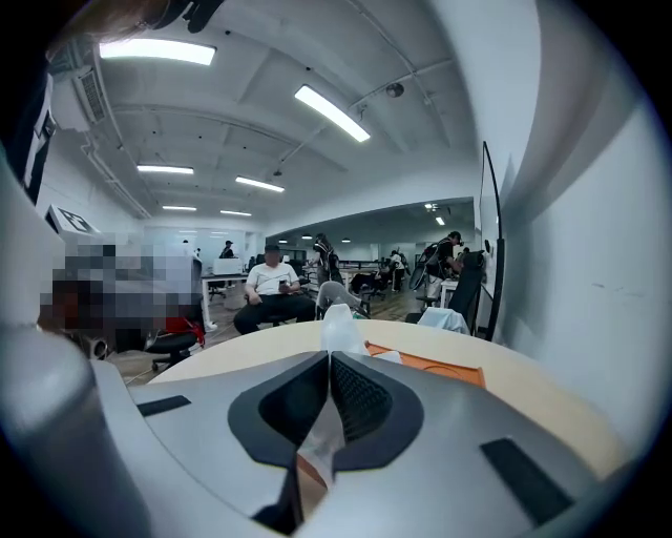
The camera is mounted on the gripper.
> Determine the additional camera distance of the point at (317,135) over the point at (421,360). Measure in metres. Roughly is fine.
About 2.1 metres
> Depth ordering question: the point at (450,199) in front of the box near (435,364) relative to the camera? Reply YES or NO.
NO
> the camera and the point at (336,170) more than 6 metres apart? Reply YES or NO.
NO
> Along the viewing direction, how far away is the point at (255,271)? Measure in metres. Roughly is fine.
About 1.7 metres
> What distance separates the point at (377,180) from the camera? Measure in metres. Roughly is fine.
About 3.0 metres
> how about the point at (335,157), is it farther than 2 metres from the camera
Reply YES or NO.
YES
